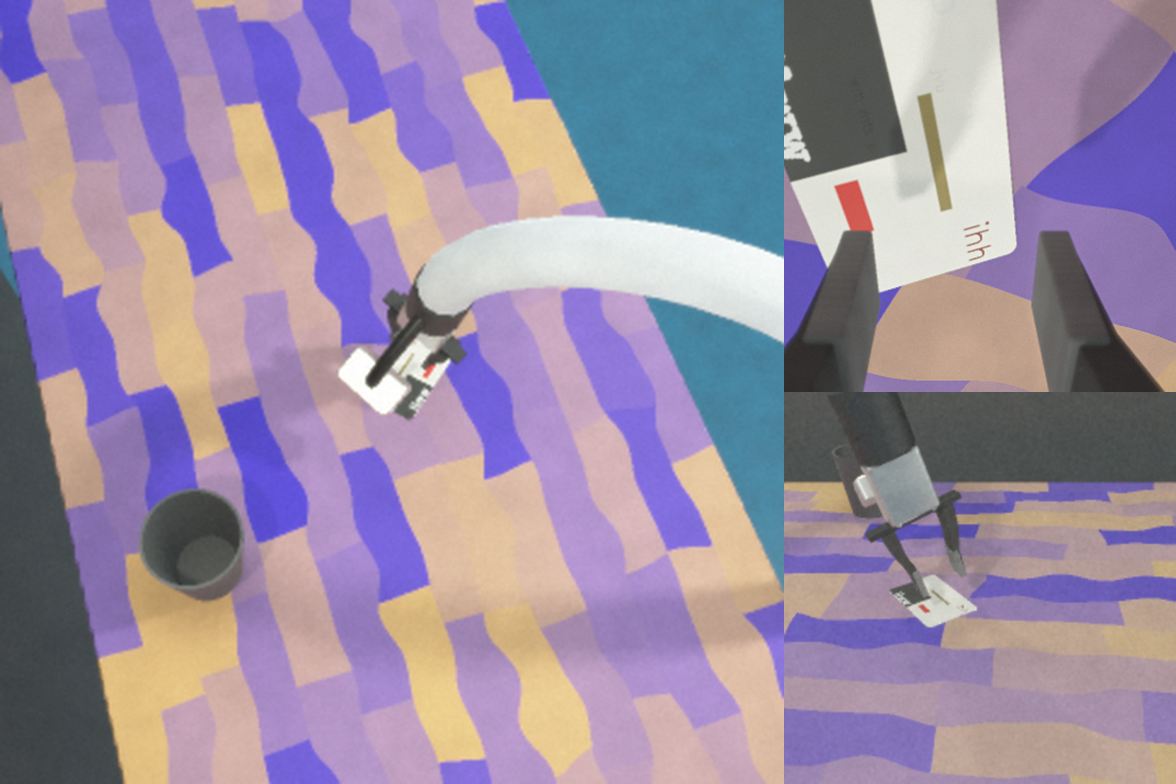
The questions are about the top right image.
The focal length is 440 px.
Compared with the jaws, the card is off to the left.
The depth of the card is 0.10 metres.
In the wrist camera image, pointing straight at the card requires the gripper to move up.
